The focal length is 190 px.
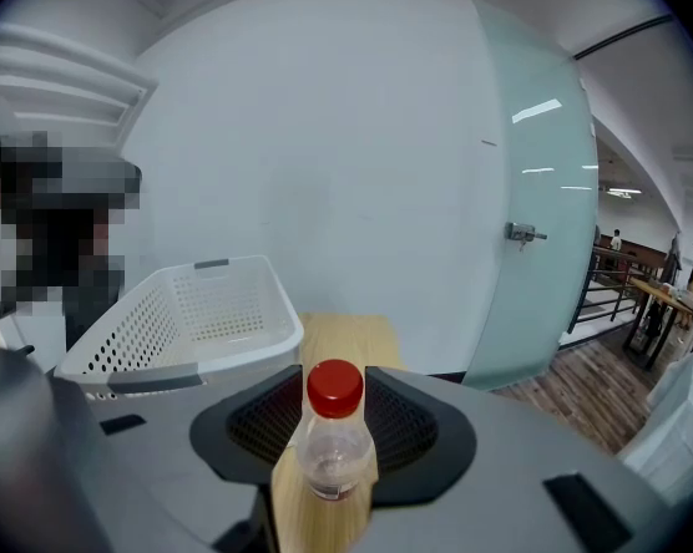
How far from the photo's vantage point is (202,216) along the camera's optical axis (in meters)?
0.806

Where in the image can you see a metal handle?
(522, 234)

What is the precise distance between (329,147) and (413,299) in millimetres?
816

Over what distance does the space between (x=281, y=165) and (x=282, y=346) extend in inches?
33.01

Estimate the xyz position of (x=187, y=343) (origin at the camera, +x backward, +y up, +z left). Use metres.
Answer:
(-0.371, -0.171, 0.396)

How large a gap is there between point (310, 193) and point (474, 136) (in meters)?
0.810

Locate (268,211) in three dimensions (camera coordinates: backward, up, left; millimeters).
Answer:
(-803, 304, 360)

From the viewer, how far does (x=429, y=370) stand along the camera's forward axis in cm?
109.6

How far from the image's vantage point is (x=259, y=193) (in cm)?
77.5

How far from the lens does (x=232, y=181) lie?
29.61 inches

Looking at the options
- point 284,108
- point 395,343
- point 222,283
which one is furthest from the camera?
point 284,108

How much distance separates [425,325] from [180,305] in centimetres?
105.9

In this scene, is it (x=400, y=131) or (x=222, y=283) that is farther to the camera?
(x=400, y=131)

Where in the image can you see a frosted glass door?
(530, 194)

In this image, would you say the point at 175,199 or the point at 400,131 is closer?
the point at 400,131

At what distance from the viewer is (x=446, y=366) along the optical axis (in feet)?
3.570

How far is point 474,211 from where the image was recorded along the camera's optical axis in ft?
2.561

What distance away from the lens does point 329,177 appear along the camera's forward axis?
753 mm

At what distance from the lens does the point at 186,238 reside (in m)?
0.847
